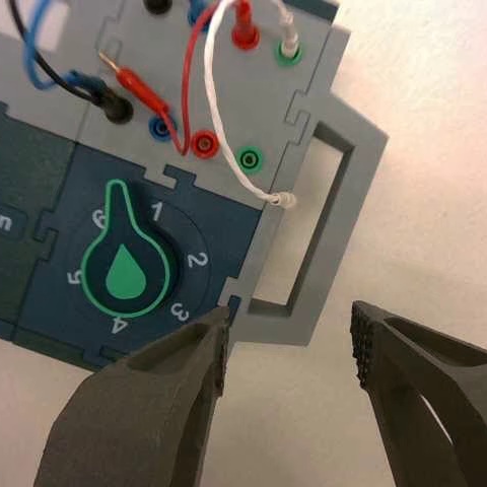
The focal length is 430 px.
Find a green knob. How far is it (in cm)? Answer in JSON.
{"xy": [126, 268], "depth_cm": 19.9}
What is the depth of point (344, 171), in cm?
22.1
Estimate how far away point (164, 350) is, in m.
0.098
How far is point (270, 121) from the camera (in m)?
0.215
